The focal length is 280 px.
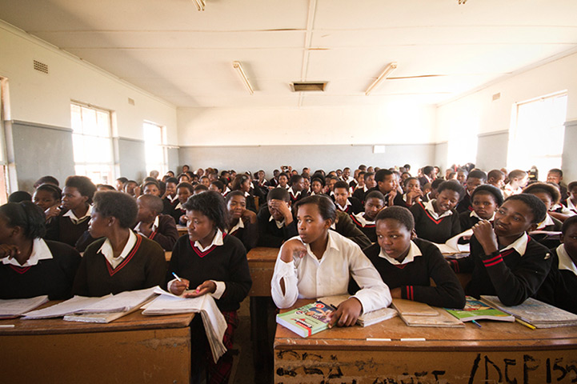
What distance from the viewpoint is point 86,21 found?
388 centimetres

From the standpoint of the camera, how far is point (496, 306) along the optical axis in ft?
4.37

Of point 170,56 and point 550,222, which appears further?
point 170,56

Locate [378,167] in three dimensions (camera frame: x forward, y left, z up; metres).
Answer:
(10.51, -3.38, 0.92)

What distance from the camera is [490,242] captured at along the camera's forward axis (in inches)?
55.9

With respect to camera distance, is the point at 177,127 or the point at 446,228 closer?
the point at 446,228

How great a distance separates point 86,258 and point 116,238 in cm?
18

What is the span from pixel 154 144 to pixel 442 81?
859 centimetres

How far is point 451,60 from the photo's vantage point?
18.3ft

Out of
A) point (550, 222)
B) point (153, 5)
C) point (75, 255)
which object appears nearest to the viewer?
point (75, 255)

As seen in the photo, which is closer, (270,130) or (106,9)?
(106,9)

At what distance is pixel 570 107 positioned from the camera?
204 inches

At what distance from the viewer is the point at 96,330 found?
1.21m

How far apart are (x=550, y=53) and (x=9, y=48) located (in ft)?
29.5

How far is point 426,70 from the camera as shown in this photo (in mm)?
6195

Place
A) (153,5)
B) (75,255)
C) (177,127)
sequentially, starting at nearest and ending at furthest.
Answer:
(75,255)
(153,5)
(177,127)

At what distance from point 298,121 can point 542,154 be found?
7.19 meters

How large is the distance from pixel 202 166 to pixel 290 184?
443 centimetres

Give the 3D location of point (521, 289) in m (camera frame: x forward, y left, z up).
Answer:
(1.32, -1.10, -0.46)

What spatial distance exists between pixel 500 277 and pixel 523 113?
287 inches

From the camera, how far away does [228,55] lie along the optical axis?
5250 millimetres

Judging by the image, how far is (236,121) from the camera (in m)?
10.6

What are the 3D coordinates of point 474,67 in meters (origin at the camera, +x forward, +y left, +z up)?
(6.04, -4.02, 2.69)
